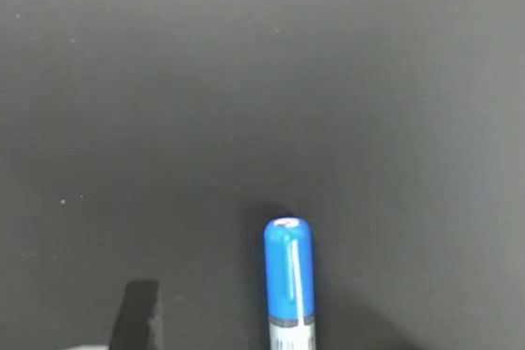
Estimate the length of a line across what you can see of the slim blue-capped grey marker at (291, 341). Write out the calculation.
Real size: about 1.9 cm
Endpoints: (268, 342), (315, 340)
Apparent size = sqrt((315 - 268)^2 + (342 - 340)^2) = 47 px
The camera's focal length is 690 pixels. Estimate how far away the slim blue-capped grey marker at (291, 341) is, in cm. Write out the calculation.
Distance from the camera = focal length * real size / apparent size = 690 * 1.9 / 47 = 27.9 cm
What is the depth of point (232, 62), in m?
0.253
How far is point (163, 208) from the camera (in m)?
0.269
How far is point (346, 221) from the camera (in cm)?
27.1
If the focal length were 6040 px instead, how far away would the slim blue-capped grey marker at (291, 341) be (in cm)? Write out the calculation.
Distance from the camera = focal length * real size / apparent size = 6040 * 1.9 / 47 = 244.2 cm
